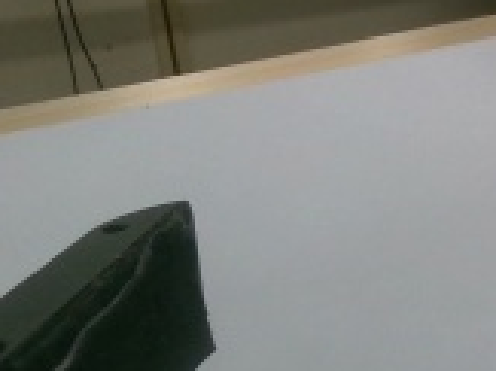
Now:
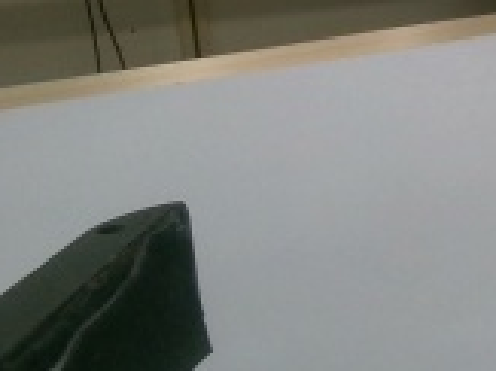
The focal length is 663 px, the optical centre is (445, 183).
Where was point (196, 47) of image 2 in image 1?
[174, 62]
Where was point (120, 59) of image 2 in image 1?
[97, 79]
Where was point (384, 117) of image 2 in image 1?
[362, 133]
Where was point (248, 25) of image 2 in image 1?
[226, 37]
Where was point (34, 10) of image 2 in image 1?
[6, 30]
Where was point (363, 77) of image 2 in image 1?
[340, 92]
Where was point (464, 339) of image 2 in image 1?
out of view
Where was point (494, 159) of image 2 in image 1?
[477, 174]
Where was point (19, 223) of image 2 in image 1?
out of view
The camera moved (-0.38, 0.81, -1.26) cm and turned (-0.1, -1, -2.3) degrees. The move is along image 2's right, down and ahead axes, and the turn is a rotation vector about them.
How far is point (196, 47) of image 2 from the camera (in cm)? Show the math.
In image 1: (174, 62)
Lens distortion: small
With the camera's turn undone = (174, 62) rotated by (0.1, 1, 2.3) degrees = (192, 51)
Shift in x = 192 - 196 = -4 px, too small to triangulate
Depth: about 150.3 cm
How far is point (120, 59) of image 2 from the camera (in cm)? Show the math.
In image 1: (97, 79)
Lens distortion: small
With the camera's turn undone = (97, 79) rotated by (0.1, 1, 2.3) degrees = (116, 65)
Shift in y = 65 - 59 = 6 px, too small to triangulate
Depth: about 141.2 cm
